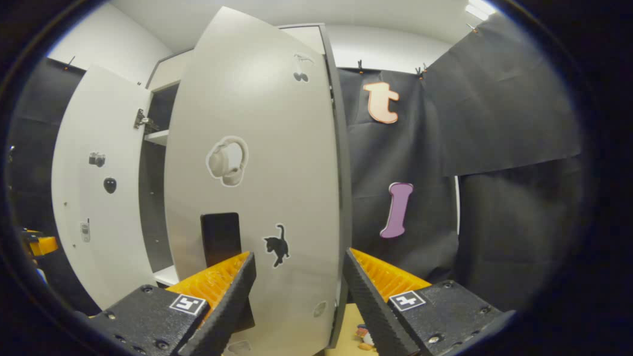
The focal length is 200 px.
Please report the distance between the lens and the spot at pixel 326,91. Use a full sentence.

The spot at pixel 326,91 appears at a camera distance of 0.340 meters.

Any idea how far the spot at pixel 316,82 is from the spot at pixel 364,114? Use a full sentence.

The segment joining the spot at pixel 316,82 and the spot at pixel 364,114 has a length of 0.654 meters.

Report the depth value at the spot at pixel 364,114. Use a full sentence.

In this image, the depth of the spot at pixel 364,114 is roughly 0.907 meters.

